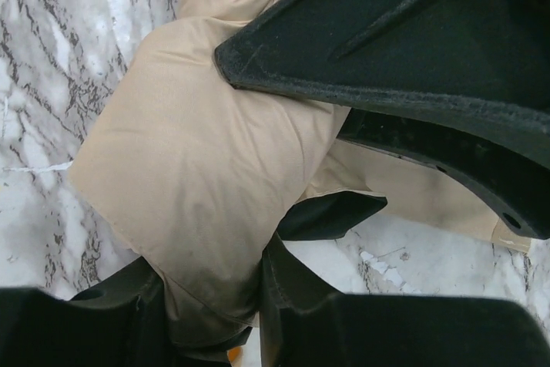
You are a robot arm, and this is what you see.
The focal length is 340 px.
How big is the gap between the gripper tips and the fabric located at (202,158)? 0.061 metres.
